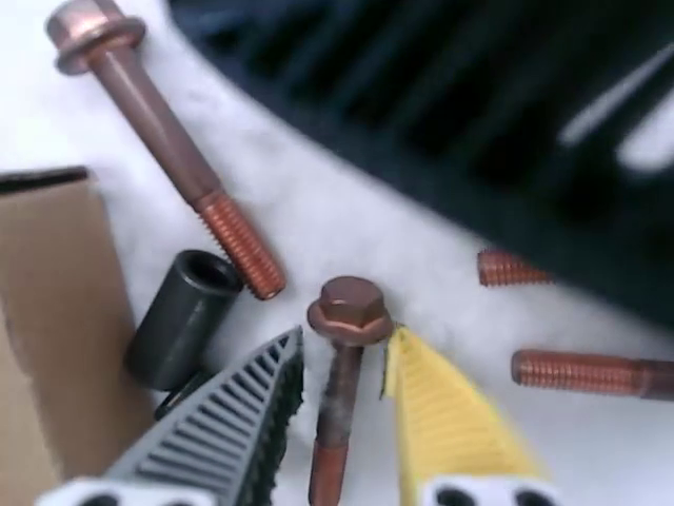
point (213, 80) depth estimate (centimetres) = 12
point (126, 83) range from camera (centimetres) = 11
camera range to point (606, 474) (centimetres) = 14
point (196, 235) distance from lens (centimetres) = 14
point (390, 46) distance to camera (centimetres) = 11
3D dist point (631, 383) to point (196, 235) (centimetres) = 12
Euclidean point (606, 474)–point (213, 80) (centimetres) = 16
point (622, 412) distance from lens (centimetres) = 13
